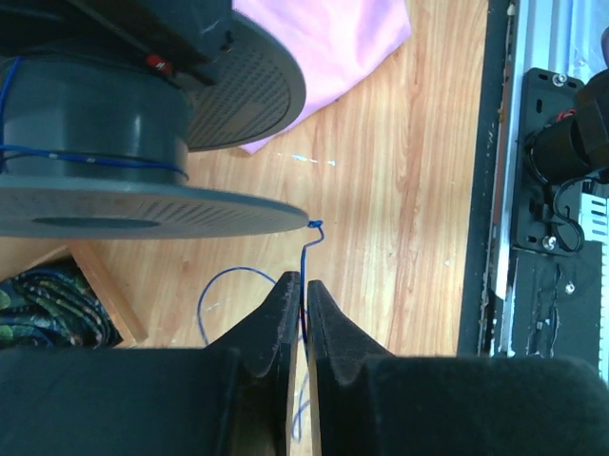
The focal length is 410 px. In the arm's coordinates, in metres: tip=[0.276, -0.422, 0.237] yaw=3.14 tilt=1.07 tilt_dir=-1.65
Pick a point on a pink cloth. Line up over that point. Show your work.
Pink cloth: pixel (340, 35)
Spot straight below the gripper: (270, 300)
Offset right in the picture ≈ 0.057 m
Offset up in the picture ≈ 0.251 m
Picture right, in the arm's axes = (cos(yaw), sin(yaw)) = (cos(3.14), sin(3.14)) = (-1.000, 0.002)
Picture up, in the arm's axes = (-sin(yaw), cos(yaw)) = (-0.002, -1.000)
Move = offset right · picture right + offset up · picture up = 0.057 · (-1.000, 0.002) + 0.251 · (-0.002, -1.000) = (-0.058, -0.251) m
New position = tip + move = (0.276, -0.422) + (-0.058, -0.251) = (0.218, -0.673) m
Distance to move = √((-0.058)² + (-0.251)²) = 0.258 m
Lined up to begin with (within 0.02 m)? 0.258 ≥ 0.02, so no
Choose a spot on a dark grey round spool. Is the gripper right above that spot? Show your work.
Dark grey round spool: pixel (108, 113)
Spot straight below the gripper: (270, 300)
Offset right in the picture ≈ -0.076 m
Offset up in the picture ≈ 0.063 m
Picture right, in the arm's axes = (cos(yaw), sin(yaw)) = (cos(3.14), sin(3.14)) = (-1.000, 0.002)
Picture up, in the arm's axes = (-sin(yaw), cos(yaw)) = (-0.002, -1.000)
Move = offset right · picture right + offset up · picture up = -0.076 · (-1.000, 0.002) + 0.063 · (-0.002, -1.000) = (0.076, -0.063) m
New position = tip + move = (0.276, -0.422) + (0.076, -0.063) = (0.352, -0.485) m
Distance to move = √(0.076² + (-0.063)²) = 0.099 m
Lined up (within 0.02 m)? 0.099 ≥ 0.02, so no
